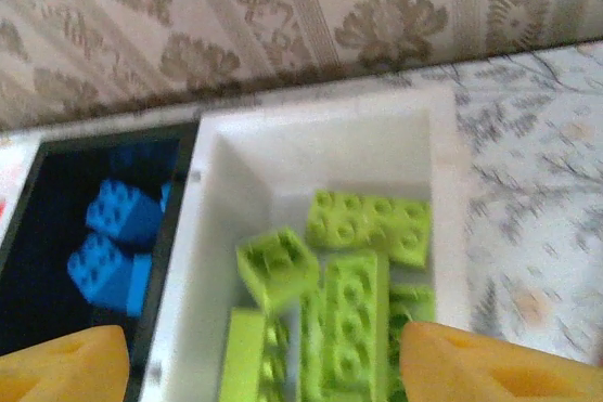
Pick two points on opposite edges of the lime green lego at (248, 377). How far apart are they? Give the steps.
Physical size ~ 3.1 cm
Edges: (222, 374), (283, 382)
Size in the image = sqrt((283 - 222)**2 + (382 - 374)**2) = 62 px
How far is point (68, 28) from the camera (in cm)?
30.7
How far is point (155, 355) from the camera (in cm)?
17.3
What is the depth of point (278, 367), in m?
0.208
